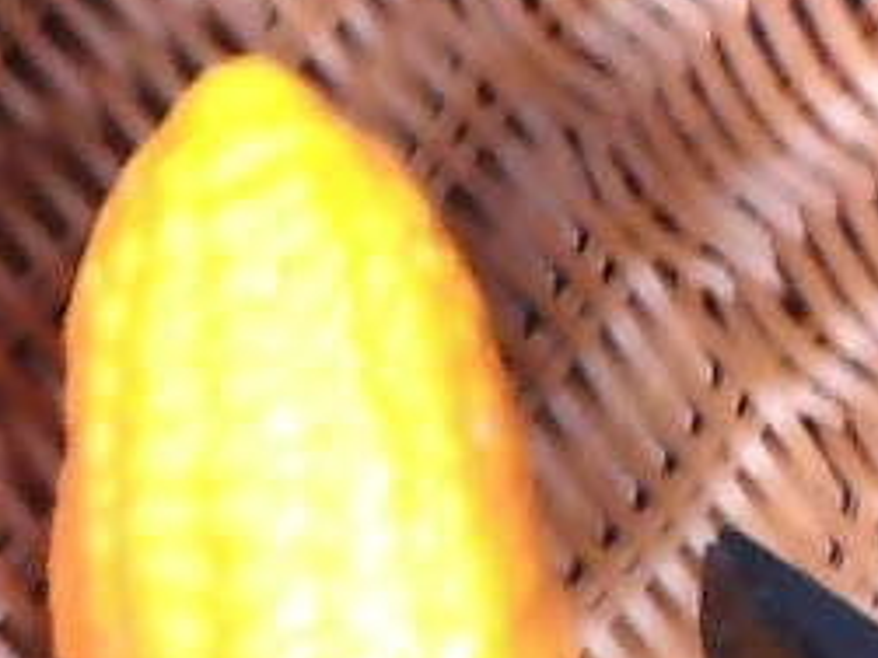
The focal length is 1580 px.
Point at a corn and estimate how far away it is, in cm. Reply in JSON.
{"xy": [327, 621], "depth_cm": 12.7}
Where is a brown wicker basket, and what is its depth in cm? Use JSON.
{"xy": [834, 61], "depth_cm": 14.7}
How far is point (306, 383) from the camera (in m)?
0.130
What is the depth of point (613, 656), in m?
0.173
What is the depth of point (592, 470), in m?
0.174
